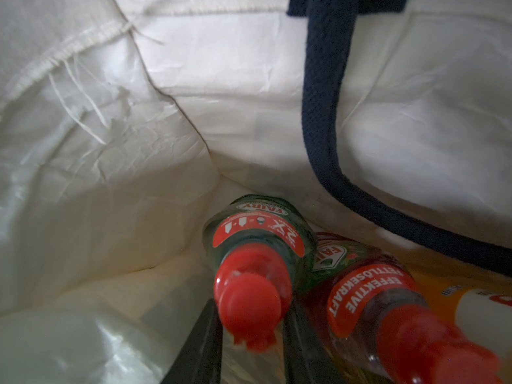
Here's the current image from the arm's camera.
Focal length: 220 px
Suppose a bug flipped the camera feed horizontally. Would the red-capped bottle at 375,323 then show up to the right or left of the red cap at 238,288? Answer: left
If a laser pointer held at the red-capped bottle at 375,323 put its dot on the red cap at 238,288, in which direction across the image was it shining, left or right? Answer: left
